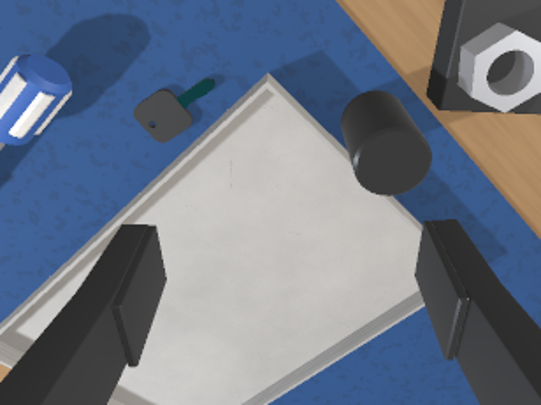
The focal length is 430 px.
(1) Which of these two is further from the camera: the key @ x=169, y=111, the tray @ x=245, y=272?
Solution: The tray is more distant.
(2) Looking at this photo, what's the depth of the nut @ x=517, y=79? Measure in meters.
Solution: About 0.184 m.
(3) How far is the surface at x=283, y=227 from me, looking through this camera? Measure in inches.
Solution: Roughly 10.6 in from the viewpoint.
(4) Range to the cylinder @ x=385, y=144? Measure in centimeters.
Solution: That's 18.4 cm.
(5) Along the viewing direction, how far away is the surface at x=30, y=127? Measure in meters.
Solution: It's about 0.214 m away.
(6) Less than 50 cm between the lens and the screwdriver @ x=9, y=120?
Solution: Yes.
